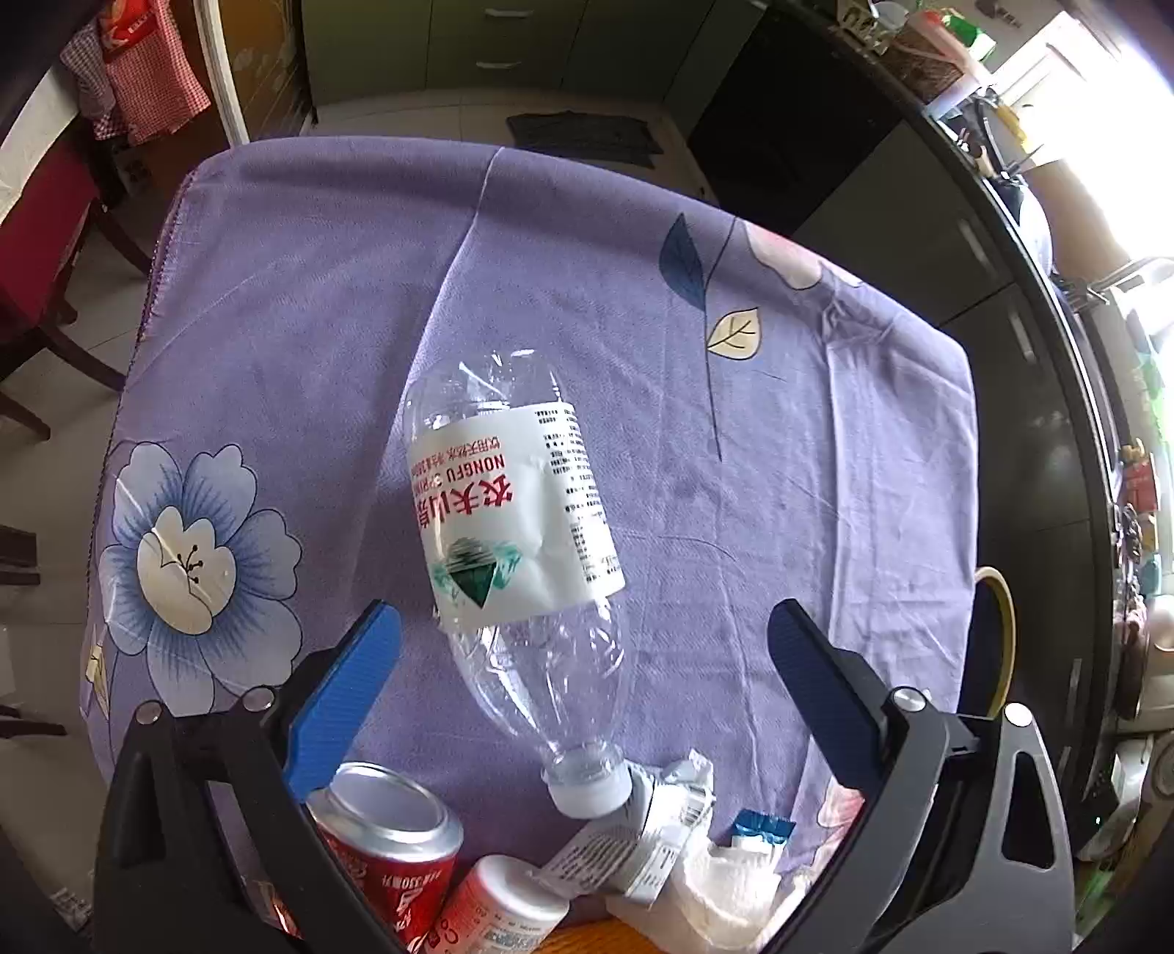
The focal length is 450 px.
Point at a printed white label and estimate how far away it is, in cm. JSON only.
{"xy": [515, 534], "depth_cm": 13.5}
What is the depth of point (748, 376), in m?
0.241
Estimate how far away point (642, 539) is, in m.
0.205
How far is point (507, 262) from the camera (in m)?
0.218
